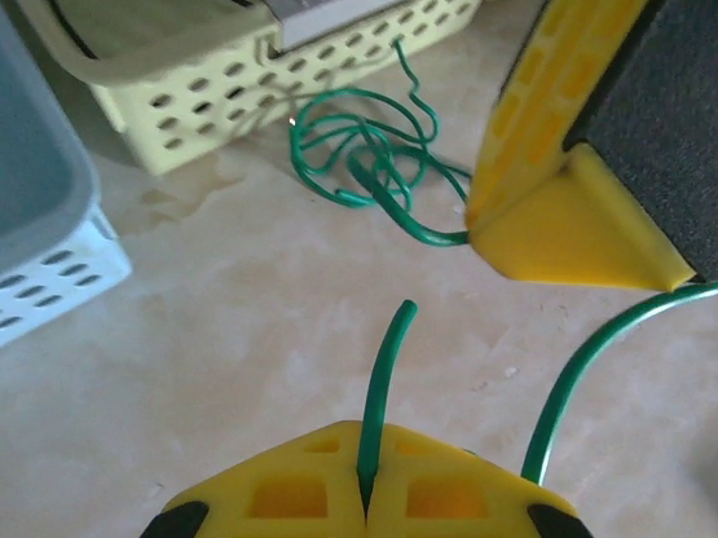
**Can you tell me whether the blue basket seen at (35, 299) or pixel (228, 523) is closer to the camera?**
pixel (228, 523)

**Is the table seen at (216, 376) or is pixel (366, 65) the farther one from the camera?**
pixel (366, 65)

**How much more depth does pixel (227, 323) have than pixel (556, 207)? No need to be exact.**
approximately 13 cm

